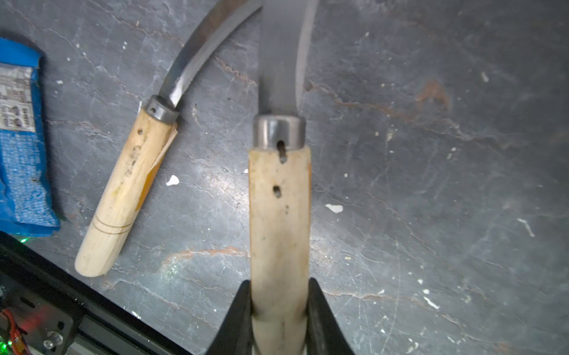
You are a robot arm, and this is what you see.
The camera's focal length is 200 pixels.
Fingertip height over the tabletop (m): 0.051
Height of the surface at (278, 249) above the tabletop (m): 0.073
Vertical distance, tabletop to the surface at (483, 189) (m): 0.000
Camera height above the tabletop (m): 0.129
